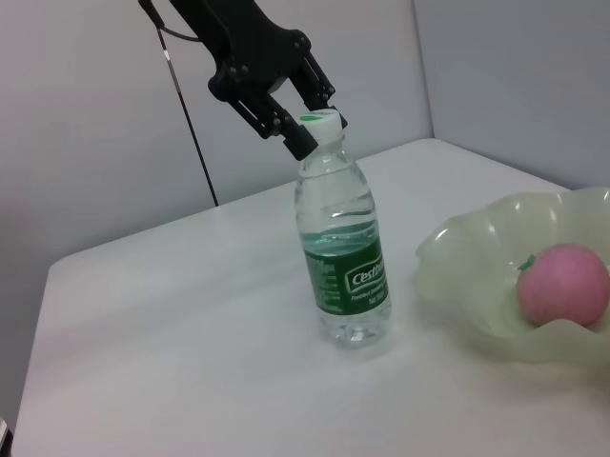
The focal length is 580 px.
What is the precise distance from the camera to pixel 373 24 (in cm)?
85.0

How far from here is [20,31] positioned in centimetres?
72.0

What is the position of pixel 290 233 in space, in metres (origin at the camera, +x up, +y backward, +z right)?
(-0.005, -0.719, -0.026)

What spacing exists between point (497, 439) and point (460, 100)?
0.564 metres

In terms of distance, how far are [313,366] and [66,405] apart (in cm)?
21.8

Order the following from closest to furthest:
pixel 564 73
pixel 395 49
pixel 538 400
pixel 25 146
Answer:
pixel 538 400 → pixel 564 73 → pixel 25 146 → pixel 395 49

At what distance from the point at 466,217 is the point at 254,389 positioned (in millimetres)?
243

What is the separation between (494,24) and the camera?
2.279 feet

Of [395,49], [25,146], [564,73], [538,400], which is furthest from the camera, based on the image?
[395,49]

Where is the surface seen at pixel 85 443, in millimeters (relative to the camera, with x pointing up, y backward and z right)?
(-166, -452, -175)

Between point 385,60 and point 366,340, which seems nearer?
point 366,340

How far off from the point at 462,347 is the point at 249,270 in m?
0.278

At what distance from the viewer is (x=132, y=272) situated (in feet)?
2.353

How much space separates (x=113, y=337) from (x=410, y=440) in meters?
0.336

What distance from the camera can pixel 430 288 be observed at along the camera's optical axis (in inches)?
17.68

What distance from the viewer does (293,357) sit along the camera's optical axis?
0.489 m

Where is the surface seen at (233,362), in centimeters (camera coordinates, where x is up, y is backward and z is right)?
(-11.5, -50.2, -6.7)

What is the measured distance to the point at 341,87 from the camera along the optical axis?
875 mm

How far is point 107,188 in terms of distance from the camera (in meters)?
0.827

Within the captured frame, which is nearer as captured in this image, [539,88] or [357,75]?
[539,88]

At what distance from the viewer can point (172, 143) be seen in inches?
32.96

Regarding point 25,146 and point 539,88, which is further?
point 25,146

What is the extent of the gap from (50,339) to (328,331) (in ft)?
1.040
